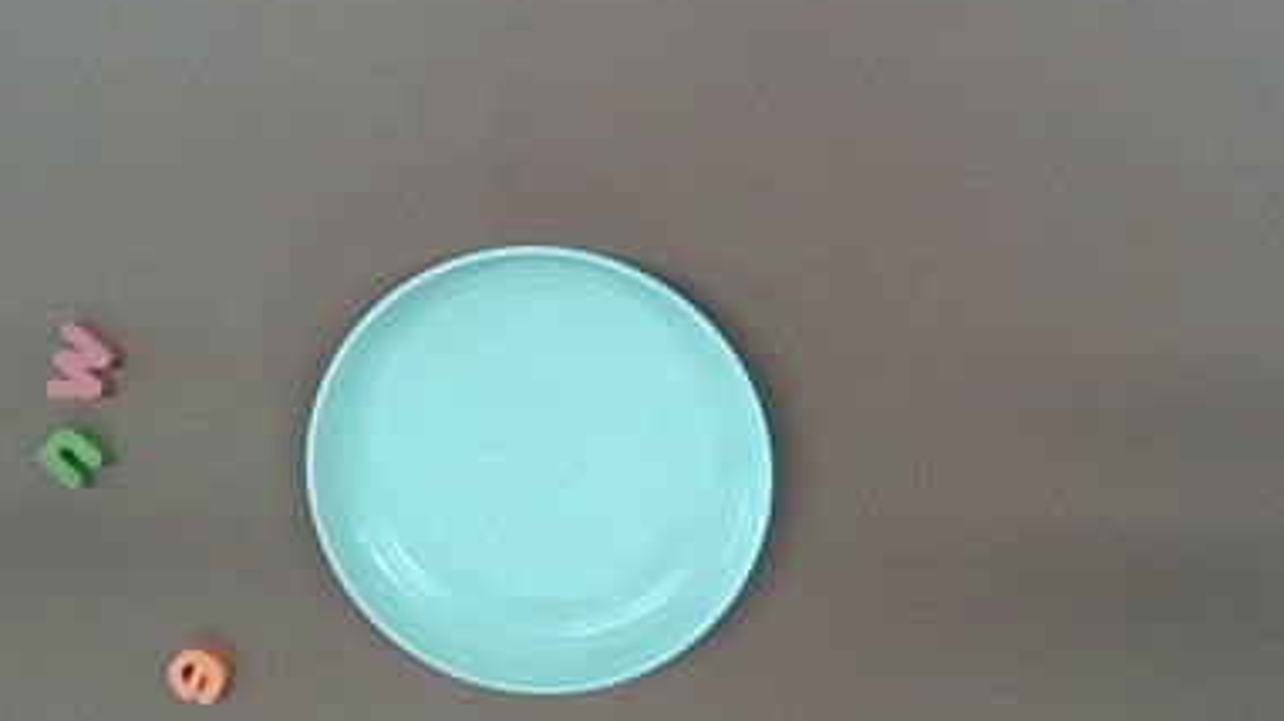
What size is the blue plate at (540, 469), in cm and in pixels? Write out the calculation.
Actual size ≈ 19.8 cm
Edges: (308, 469), (770, 469)
Apparent size = 770 - 308 = 462 px
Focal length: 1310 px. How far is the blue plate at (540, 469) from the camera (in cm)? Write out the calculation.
Distance = focal length × actual size / apparent size = 1310 × 19.8 / 462 = 56.1 cm
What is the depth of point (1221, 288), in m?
0.555
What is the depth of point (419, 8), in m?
0.547
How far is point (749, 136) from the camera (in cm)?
55.1
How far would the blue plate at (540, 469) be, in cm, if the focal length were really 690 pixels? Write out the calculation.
Distance = focal length × actual size / apparent size = 690 × 19.8 / 462 = 29.6 cm
